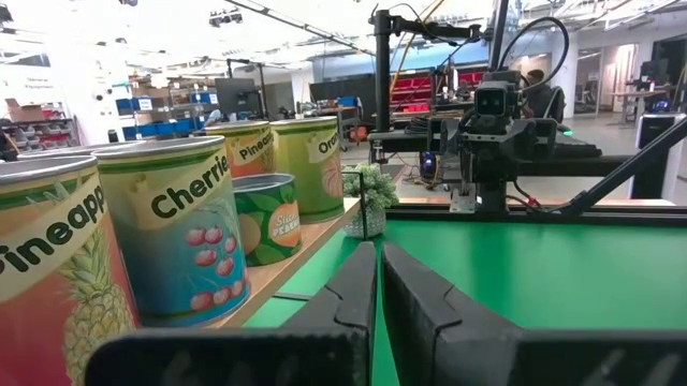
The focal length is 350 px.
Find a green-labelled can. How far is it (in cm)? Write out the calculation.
Position in the image: (306, 137)
Endpoints: (303, 119), (315, 222)
Size in the image = √((315 - 303)² + (222 - 119)²) = 104 px
Actual size ≈ 10.1 cm
Depth = focal length · actual size / size in the image = 350 · 10.1 / 104 = 34.0 cm
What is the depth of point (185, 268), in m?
0.185
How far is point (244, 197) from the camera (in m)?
0.248
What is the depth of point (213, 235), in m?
0.191
